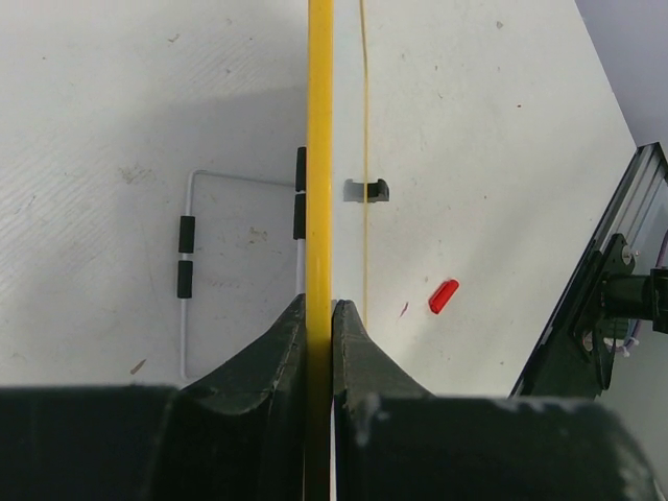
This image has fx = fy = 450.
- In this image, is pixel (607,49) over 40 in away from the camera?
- no
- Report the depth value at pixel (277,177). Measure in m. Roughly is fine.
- 0.36 m
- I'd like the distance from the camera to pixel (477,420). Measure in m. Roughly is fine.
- 0.03 m
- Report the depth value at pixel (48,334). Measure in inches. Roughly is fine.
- 11 in
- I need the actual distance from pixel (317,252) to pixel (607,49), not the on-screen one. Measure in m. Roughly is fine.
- 0.77 m
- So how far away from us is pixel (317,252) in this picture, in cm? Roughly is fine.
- 11 cm
